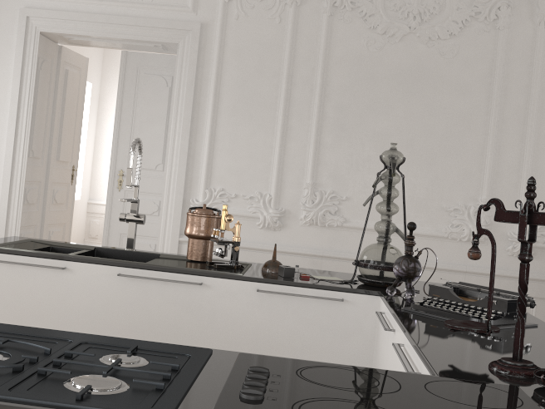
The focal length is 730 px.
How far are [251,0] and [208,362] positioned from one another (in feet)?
16.2

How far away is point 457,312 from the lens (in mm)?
2546

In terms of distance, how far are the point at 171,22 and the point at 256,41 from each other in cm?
73

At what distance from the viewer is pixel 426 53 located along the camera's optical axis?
602 centimetres

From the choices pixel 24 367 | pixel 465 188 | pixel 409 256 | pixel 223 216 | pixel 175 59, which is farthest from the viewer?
pixel 175 59

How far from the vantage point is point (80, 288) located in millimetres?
3227

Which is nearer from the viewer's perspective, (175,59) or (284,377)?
(284,377)

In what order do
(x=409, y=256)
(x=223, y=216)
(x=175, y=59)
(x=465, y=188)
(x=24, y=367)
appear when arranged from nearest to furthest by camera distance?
1. (x=24, y=367)
2. (x=409, y=256)
3. (x=223, y=216)
4. (x=465, y=188)
5. (x=175, y=59)

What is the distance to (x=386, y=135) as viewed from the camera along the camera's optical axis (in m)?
6.05

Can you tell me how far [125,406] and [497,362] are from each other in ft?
3.34

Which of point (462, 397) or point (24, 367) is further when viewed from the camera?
point (462, 397)

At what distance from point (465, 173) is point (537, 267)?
95 cm

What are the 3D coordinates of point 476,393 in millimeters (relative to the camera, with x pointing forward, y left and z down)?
(1549, -424, 393)

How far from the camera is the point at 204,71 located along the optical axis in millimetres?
6127

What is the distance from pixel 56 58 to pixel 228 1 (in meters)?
1.80

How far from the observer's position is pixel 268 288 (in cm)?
318

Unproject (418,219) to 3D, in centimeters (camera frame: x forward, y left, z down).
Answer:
(605, -119, 12)

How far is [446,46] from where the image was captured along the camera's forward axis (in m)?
6.01

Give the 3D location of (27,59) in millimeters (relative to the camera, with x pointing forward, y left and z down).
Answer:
(6190, 2087, -1237)

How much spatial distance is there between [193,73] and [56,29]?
1.25 metres

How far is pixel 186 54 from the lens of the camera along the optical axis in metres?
6.11

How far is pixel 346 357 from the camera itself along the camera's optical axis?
317 centimetres

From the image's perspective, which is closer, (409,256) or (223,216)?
(409,256)
